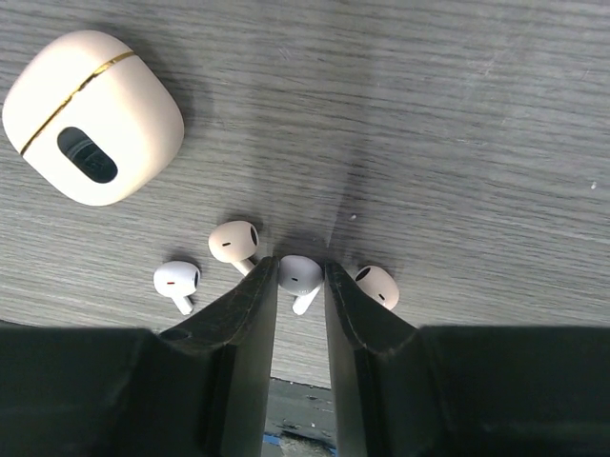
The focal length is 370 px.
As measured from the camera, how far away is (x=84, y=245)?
0.163 meters

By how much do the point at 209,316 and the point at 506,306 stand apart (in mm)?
118

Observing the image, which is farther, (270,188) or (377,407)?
(270,188)

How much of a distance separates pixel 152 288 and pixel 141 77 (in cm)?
10.1

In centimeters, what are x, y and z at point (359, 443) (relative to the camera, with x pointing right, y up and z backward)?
(1.0, -4.2, -7.2)

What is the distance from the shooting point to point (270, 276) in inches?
5.02

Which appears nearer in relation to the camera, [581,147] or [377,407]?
[377,407]

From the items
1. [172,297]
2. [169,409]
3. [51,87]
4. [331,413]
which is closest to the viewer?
[169,409]

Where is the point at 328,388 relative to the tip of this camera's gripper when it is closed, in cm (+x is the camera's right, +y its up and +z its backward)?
(1.4, -6.6, -4.5)

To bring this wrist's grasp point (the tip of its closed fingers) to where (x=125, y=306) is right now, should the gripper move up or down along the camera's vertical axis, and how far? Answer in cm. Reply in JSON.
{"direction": "down", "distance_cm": 2.0}

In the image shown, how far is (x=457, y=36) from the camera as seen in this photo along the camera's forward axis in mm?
99

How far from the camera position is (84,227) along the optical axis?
0.516ft

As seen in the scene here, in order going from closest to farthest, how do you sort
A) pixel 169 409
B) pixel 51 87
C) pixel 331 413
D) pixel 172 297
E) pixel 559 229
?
1. pixel 169 409
2. pixel 51 87
3. pixel 559 229
4. pixel 172 297
5. pixel 331 413

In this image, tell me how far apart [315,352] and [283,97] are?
120mm

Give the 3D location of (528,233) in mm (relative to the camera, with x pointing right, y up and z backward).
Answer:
(76, -2, -127)

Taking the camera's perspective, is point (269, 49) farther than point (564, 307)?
No

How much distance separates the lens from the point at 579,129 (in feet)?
0.351

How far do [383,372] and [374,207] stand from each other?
0.089 meters

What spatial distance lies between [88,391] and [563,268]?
0.151m

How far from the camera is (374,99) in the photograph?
111mm

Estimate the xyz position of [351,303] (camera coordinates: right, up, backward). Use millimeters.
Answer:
(12, -20, -98)

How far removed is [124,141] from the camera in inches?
4.19

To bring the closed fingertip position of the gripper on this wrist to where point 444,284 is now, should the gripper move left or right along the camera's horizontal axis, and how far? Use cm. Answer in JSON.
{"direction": "right", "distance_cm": 5.7}

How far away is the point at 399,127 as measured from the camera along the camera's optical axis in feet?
0.375

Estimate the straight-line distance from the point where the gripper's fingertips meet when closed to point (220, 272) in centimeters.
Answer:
3.5

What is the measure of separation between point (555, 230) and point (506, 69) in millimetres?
58

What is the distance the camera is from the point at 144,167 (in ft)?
0.370
